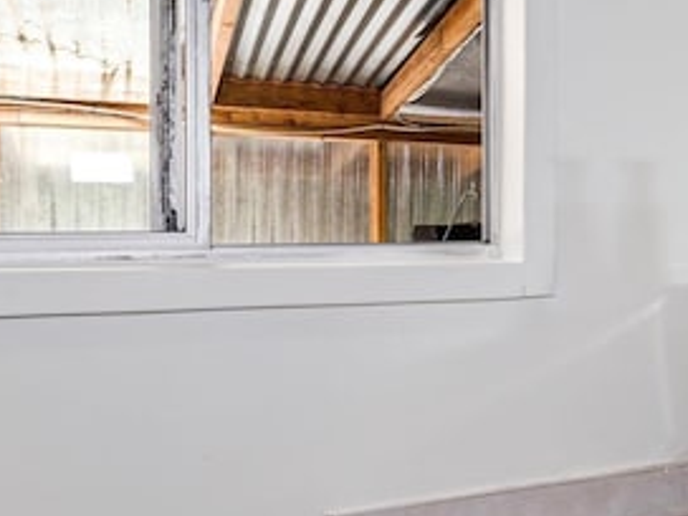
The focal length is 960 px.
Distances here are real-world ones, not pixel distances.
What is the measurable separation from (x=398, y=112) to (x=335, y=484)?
590 millimetres

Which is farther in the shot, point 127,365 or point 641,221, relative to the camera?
point 641,221

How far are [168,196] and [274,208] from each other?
0.51 feet

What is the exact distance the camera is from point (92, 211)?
1.40 meters

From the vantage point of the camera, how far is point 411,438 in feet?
4.69

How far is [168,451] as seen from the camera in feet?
4.31

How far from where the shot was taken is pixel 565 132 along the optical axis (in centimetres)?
150

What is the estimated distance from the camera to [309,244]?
1.49m

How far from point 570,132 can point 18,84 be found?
31.5 inches

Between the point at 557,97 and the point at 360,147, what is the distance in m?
0.32

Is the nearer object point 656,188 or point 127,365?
point 127,365

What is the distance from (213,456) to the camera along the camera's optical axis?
4.37 feet

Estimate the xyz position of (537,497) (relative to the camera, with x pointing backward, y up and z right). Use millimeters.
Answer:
(-1471, -377, 305)

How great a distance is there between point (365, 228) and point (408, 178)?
11 centimetres

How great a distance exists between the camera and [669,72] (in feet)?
5.15

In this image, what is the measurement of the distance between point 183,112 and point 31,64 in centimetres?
20

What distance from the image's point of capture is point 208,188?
1418 mm

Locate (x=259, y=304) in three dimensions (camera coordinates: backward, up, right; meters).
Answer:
(-1.35, -0.07, -0.11)

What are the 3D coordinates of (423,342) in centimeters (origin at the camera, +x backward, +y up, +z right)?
(-144, -13, 12)

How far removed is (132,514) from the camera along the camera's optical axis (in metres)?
1.30
